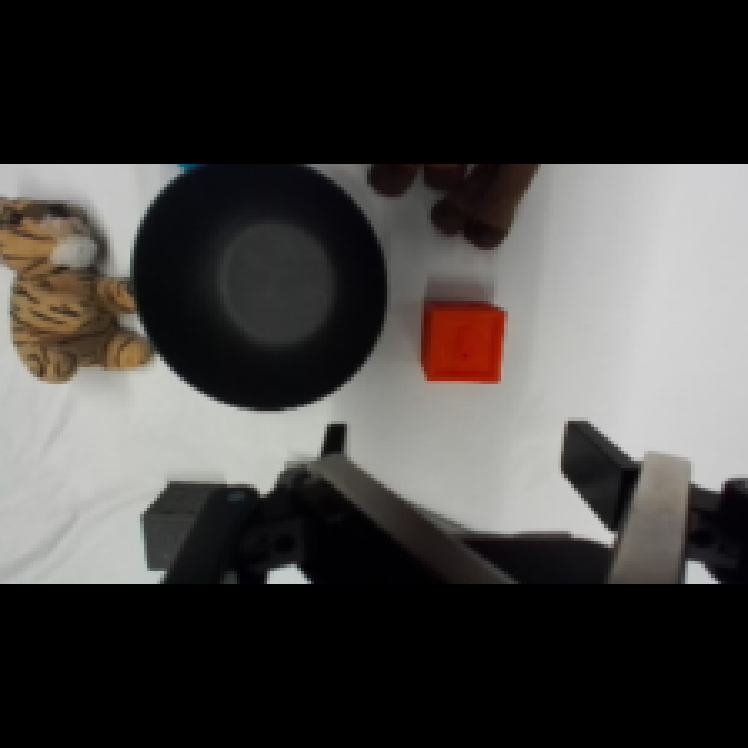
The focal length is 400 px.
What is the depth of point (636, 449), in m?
0.38
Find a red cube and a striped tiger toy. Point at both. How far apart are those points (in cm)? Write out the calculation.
Red cube: at (462, 342), depth ≈ 30.1 cm
Striped tiger toy: at (65, 308), depth ≈ 27.5 cm
Difference in the image plane ≈ 27.7 cm
Depth difference = 30.1 − 27.5 = 2.6 cm
Straight-line distance = √(difference in the image plane² + depth difference²) = √(27.7² + 2.6²) = 27.8 cm
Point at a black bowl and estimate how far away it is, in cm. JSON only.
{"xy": [258, 285], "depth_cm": 33.4}
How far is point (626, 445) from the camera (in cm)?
37.8
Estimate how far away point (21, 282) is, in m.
0.29
